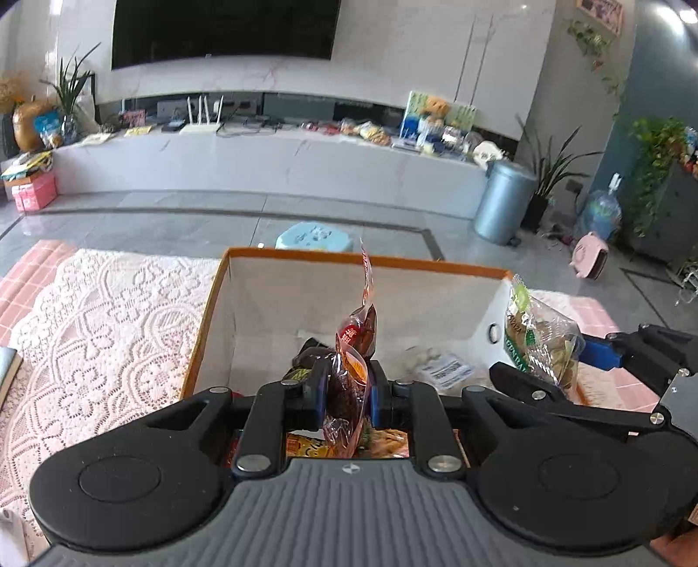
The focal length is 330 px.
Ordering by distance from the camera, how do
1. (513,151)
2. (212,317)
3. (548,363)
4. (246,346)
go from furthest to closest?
(513,151)
(246,346)
(212,317)
(548,363)

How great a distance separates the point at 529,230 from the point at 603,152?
94.3 centimetres

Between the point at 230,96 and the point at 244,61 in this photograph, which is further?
the point at 230,96

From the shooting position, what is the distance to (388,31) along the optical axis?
122.6 cm

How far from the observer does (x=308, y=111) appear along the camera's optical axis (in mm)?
1544

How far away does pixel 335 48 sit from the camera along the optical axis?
1.280m

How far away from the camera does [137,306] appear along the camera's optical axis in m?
0.348

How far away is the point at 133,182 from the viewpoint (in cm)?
137.6

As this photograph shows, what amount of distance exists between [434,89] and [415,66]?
0.553 ft

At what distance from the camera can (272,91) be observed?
4.638 ft

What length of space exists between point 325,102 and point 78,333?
1626mm

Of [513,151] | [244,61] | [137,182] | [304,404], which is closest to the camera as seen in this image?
[304,404]

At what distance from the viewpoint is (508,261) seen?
1432mm

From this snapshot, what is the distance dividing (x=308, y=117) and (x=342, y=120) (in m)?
0.187

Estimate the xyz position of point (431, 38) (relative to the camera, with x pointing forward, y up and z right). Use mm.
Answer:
(1250, 1293, 409)

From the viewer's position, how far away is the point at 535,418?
0.244ft

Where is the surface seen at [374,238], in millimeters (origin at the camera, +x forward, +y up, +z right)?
(1369, 227, 101)

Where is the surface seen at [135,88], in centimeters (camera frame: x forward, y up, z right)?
(124.8, 113.5, -120.0)

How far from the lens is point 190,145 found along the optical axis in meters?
1.313

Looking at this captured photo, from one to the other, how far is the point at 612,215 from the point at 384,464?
8.080 feet

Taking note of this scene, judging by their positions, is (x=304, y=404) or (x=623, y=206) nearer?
(x=304, y=404)

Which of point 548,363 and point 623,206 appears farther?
point 623,206

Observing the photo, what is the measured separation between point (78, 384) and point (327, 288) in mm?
297
